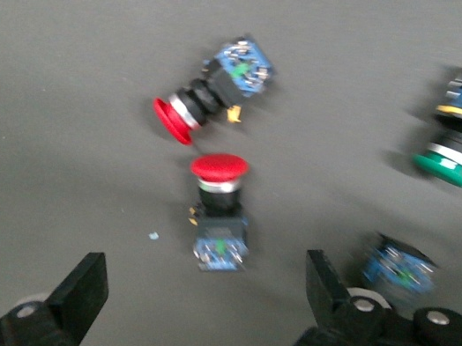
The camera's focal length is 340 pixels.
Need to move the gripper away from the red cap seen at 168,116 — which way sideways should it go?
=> right
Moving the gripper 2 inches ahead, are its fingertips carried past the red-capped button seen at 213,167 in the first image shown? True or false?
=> false
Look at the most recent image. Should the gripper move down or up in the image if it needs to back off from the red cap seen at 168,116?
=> down
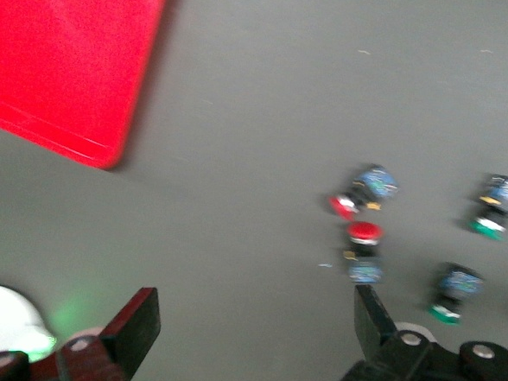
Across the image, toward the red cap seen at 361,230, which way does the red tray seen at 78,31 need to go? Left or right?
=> right
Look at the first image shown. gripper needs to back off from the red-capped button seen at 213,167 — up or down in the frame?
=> down
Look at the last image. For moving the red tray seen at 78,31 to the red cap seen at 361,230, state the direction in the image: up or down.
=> down
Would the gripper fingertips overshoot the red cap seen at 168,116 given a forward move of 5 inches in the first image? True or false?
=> true
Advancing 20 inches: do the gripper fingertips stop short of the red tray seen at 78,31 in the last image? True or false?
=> false
